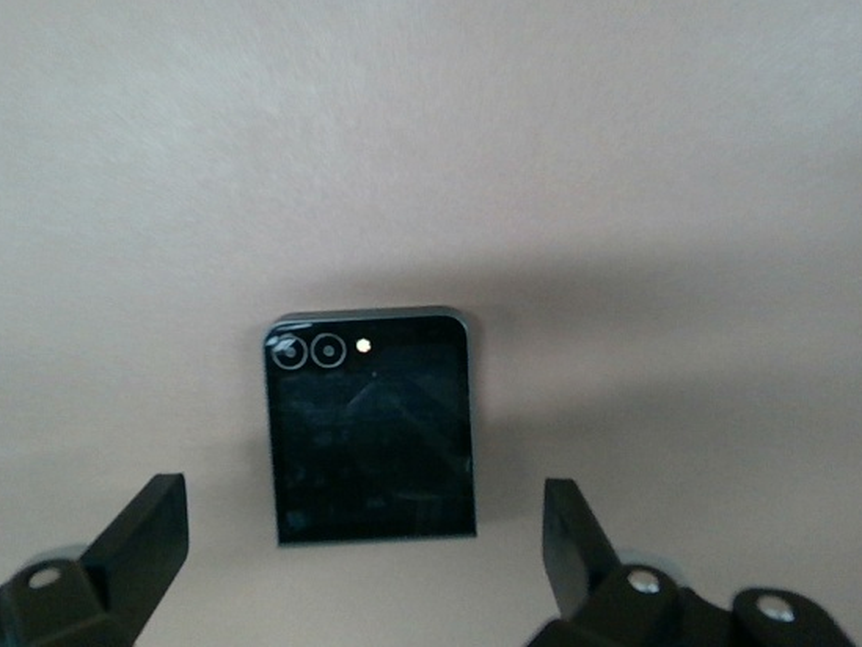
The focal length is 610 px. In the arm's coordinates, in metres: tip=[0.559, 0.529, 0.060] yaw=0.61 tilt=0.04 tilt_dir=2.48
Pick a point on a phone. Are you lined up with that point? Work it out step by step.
Phone: at (366, 383)
Where the gripper would land: (379, 435)
Error right in the picture ≈ -0.005 m
Error up in the picture ≈ 0.018 m
Picture right, in the arm's axes = (cos(yaw), sin(yaw)) = (cos(0.61), sin(0.61)) = (0.820, 0.573)
Picture up, in the arm's axes = (-sin(yaw), cos(yaw)) = (-0.573, 0.820)
Move = error right × picture right + error up × picture up = -0.005 × (0.820, 0.573) + 0.018 × (-0.573, 0.820) = (-0.014, 0.012) m
Target = tip + move = (0.559, 0.529) + (-0.014, 0.012) = (0.545, 0.541) m
Length of the move = √((-0.014)² + 0.012²) = 0.018 m
Lined up (within 0.02 m)? 0.018 < 0.02, so yes
